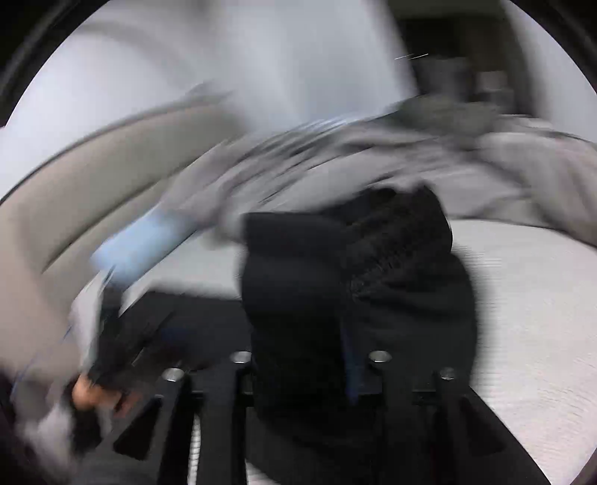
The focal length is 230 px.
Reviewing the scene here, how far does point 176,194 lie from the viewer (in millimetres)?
876

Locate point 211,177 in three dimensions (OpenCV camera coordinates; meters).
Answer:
(-0.401, -0.323, 0.874)

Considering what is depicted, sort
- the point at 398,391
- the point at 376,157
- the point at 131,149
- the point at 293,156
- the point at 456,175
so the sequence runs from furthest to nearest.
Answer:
the point at 131,149
the point at 293,156
the point at 376,157
the point at 456,175
the point at 398,391

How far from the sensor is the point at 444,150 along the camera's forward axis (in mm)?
459

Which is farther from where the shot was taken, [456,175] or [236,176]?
[236,176]

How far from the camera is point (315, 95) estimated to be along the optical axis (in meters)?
1.40

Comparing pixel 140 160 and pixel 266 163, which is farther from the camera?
pixel 140 160

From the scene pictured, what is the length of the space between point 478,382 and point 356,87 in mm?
1698

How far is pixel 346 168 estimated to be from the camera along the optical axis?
2.026ft

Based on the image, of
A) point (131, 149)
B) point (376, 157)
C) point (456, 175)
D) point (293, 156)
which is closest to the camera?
point (456, 175)

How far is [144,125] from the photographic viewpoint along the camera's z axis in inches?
40.30

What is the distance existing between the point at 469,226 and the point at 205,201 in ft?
2.87

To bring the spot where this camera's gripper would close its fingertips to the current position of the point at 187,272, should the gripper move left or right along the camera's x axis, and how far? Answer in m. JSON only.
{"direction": "left", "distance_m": 0.399}

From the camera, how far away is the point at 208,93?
1.50 meters

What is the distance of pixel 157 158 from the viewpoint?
113.9 cm

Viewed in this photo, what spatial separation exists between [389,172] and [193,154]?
1.38m

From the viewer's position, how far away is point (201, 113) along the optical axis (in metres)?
1.41

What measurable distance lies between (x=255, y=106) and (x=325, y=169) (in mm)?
1422

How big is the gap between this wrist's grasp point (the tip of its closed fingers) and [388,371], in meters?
0.07

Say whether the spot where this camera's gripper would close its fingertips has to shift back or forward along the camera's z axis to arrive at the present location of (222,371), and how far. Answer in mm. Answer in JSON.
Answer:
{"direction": "back", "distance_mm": 57}

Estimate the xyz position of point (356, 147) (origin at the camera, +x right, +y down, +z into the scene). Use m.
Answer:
(0.154, -0.322, 0.627)

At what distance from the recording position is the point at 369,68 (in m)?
1.11

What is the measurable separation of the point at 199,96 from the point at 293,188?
63.67 inches

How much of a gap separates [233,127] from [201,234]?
4.346 ft

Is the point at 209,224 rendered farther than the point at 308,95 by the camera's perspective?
No

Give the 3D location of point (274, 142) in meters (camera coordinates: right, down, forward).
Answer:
(-0.120, -0.435, 0.816)

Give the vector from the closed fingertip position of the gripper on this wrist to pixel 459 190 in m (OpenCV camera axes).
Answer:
(0.356, -0.181, 0.297)
